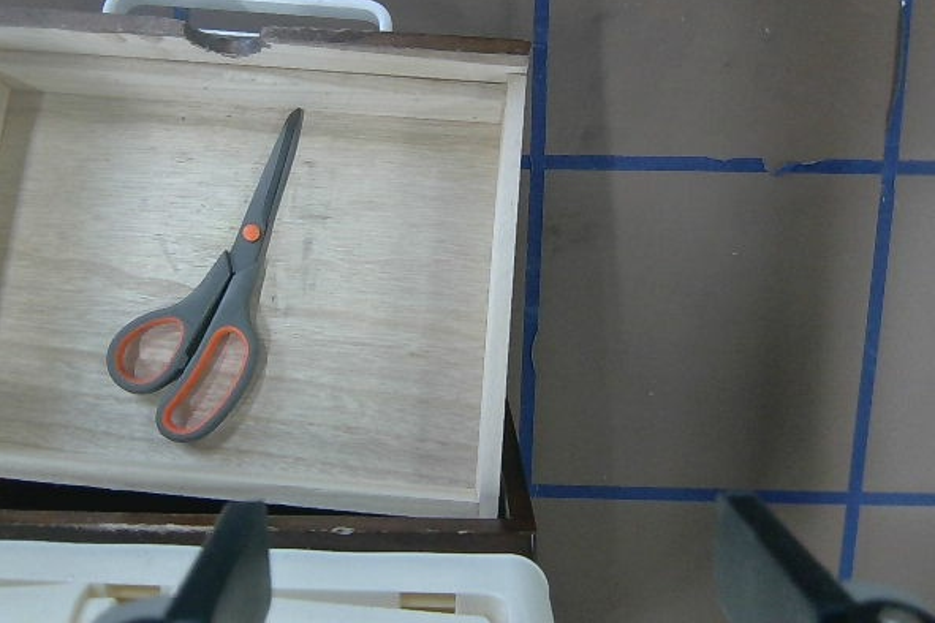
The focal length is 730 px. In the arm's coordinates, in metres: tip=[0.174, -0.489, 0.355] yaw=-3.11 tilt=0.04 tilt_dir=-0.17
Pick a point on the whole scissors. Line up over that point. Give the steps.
Whole scissors: pixel (215, 315)
Where the gripper would land: (473, 307)
Gap right in the image ≈ -0.145 m
Gap up in the image ≈ -0.001 m
Image right, in the arm's axes = (cos(yaw), sin(yaw)) = (cos(-3.11), sin(-3.11)) = (-1.000, -0.032)
Image up, in the arm's axes = (-sin(yaw), cos(yaw)) = (0.032, -1.000)
Move = gap right × image right + gap up × image up = -0.145 × (-1.000, -0.032) + (-0.001) × (0.032, -1.000) = (0.145, 0.006) m
New position = tip + move = (0.174, -0.489) + (0.145, 0.006) = (0.319, -0.483) m
Distance to move = √(0.145² + 0.006²) = 0.145 m
Lined up to begin with (within 0.02 m)? 0.145 ≥ 0.02, so no
